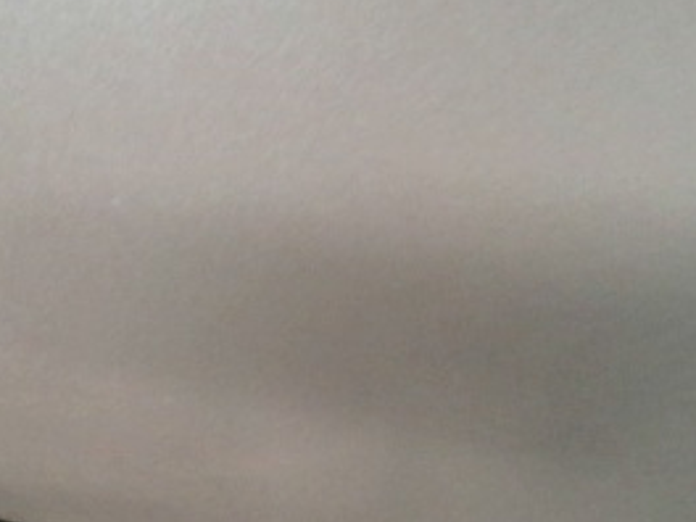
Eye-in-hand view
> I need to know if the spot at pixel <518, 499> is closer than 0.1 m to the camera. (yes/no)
no
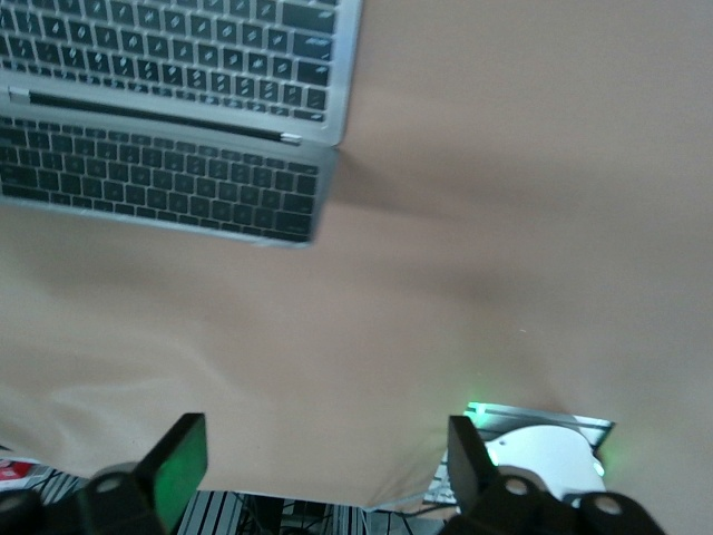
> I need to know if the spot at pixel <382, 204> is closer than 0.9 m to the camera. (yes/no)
yes
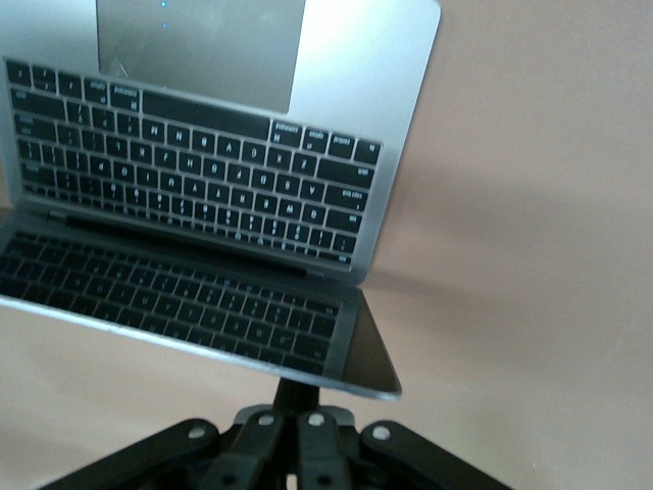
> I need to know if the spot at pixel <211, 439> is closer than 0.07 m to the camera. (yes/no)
no
